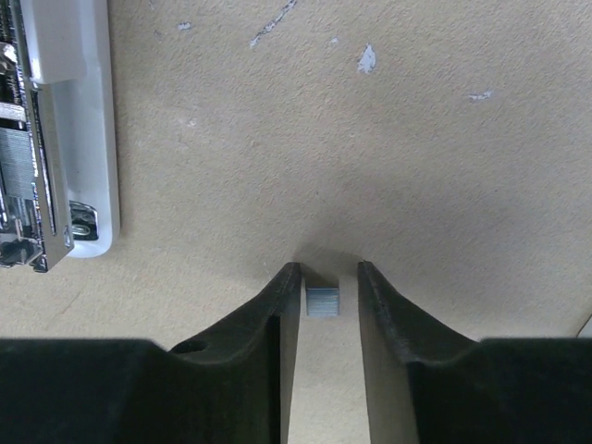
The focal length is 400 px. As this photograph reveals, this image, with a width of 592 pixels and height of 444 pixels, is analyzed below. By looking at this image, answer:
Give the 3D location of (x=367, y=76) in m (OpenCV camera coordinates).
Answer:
(0.022, -0.044, 0.120)

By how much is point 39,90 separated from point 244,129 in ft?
0.18

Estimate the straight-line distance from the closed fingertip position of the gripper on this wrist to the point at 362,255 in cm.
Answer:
1.3

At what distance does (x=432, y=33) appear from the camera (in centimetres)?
11.3

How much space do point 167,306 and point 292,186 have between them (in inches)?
2.91

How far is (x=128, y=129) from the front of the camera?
0.13 meters

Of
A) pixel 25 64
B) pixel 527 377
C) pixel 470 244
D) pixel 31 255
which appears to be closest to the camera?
pixel 527 377

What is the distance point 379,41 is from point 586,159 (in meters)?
0.08

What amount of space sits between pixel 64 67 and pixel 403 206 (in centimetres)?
10.6

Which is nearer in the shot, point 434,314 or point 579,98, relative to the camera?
point 579,98

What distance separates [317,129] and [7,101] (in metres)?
0.08

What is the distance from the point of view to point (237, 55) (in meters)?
0.12

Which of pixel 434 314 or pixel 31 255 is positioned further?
pixel 434 314

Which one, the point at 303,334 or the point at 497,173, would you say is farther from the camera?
the point at 303,334

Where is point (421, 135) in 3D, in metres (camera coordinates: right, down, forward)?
(0.040, -0.028, 0.126)

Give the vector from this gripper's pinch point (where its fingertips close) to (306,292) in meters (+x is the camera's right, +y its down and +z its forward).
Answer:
(-0.008, 0.010, 0.008)

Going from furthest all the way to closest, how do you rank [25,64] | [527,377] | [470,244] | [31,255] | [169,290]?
[169,290] → [470,244] → [31,255] → [25,64] → [527,377]

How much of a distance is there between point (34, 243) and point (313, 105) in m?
0.09

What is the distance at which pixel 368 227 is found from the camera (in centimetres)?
14.2

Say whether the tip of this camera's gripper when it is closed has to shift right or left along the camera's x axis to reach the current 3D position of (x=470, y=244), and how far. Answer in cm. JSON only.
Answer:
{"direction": "right", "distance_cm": 5.2}

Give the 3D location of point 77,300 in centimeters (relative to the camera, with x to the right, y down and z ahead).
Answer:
(-8.7, 3.1, 16.8)

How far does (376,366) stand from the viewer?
88 mm

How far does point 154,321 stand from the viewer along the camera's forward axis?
170 millimetres

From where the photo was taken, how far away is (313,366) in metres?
0.17

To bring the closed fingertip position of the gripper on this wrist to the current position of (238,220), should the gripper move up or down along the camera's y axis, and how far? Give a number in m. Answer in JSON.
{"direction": "up", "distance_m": 0.018}

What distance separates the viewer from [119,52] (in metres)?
0.12

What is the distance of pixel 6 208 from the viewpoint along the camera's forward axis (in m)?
0.12
